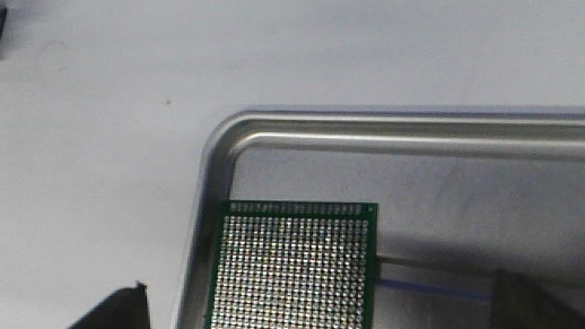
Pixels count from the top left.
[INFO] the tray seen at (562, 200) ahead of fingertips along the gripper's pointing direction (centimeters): 6
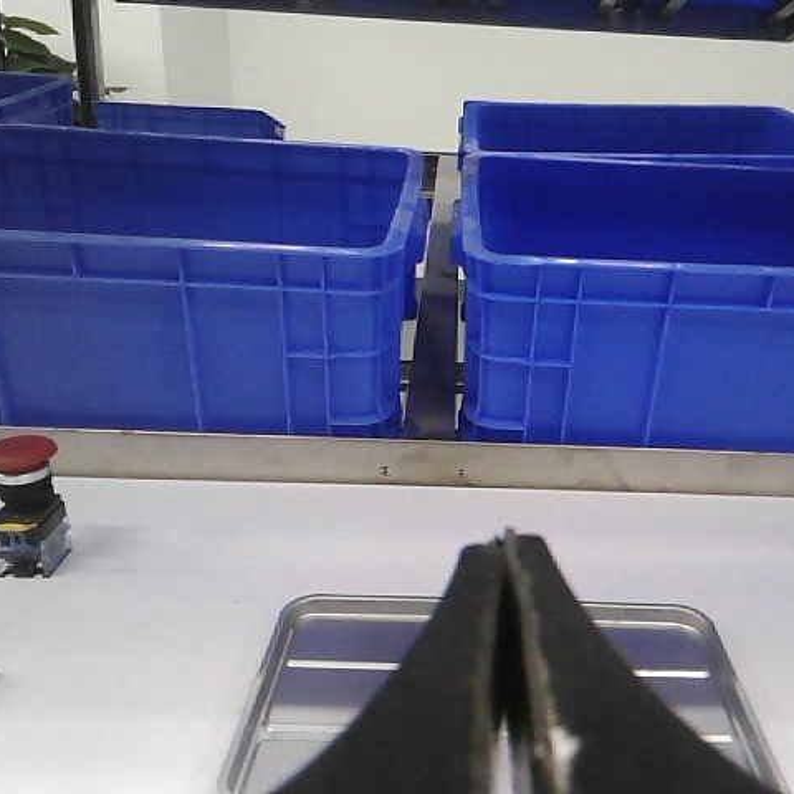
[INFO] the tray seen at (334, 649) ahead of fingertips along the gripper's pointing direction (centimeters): 25
